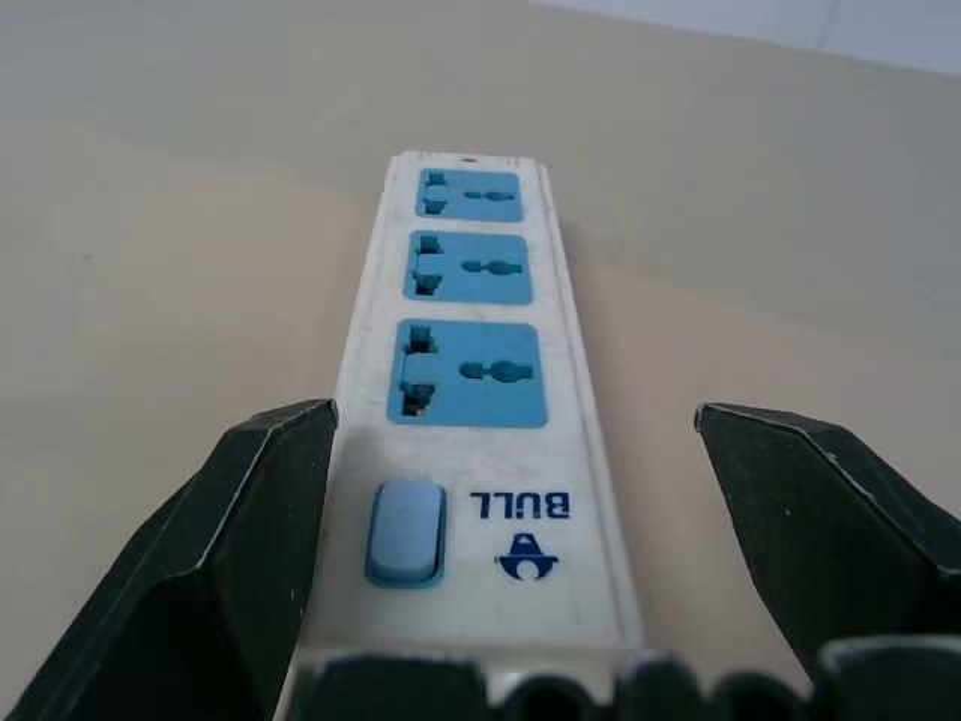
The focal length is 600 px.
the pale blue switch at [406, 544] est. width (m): 0.011
